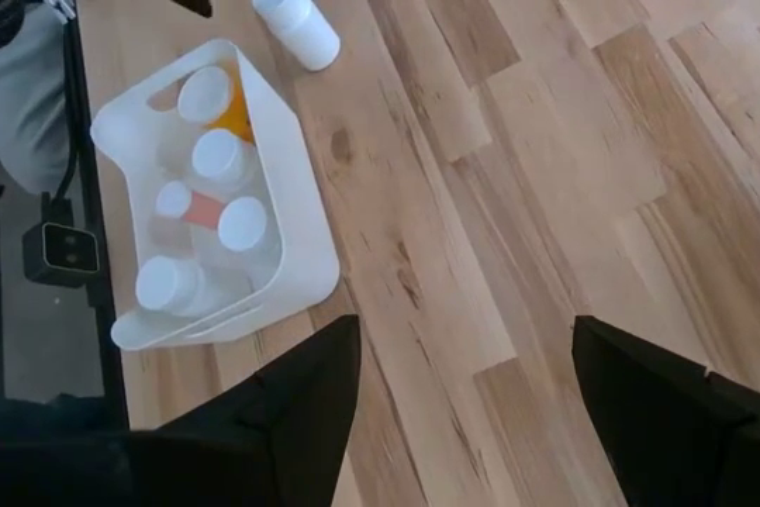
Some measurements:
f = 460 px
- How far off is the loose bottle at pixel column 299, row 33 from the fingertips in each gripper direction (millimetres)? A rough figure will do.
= 111 left / 93 up / 290 forward
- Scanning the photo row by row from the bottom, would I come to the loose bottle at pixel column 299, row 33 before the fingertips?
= no
